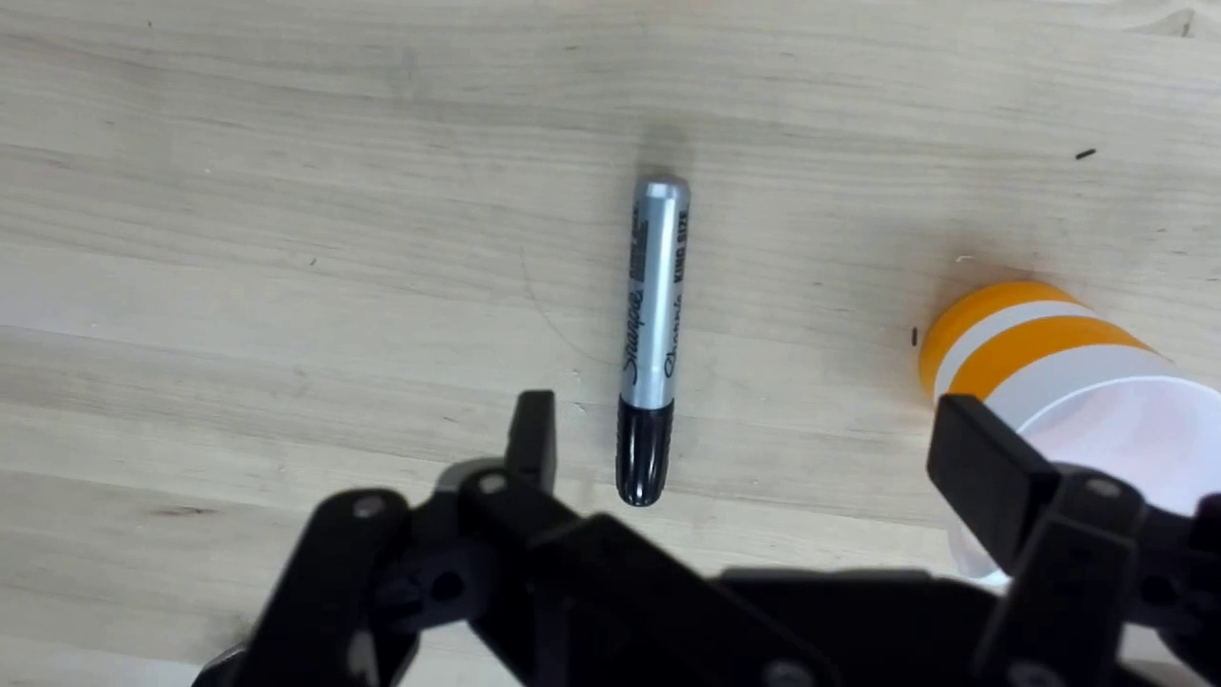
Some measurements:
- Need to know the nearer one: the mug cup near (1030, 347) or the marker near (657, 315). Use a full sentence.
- Of the mug cup near (1030, 347) and the marker near (657, 315), the shallower in depth is the mug cup.
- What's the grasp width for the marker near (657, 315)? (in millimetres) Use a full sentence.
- The estimated width of the marker near (657, 315) is 20 mm.
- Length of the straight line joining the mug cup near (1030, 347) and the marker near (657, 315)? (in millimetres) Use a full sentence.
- The distance separating the mug cup near (1030, 347) and the marker near (657, 315) is roughly 125 mm.
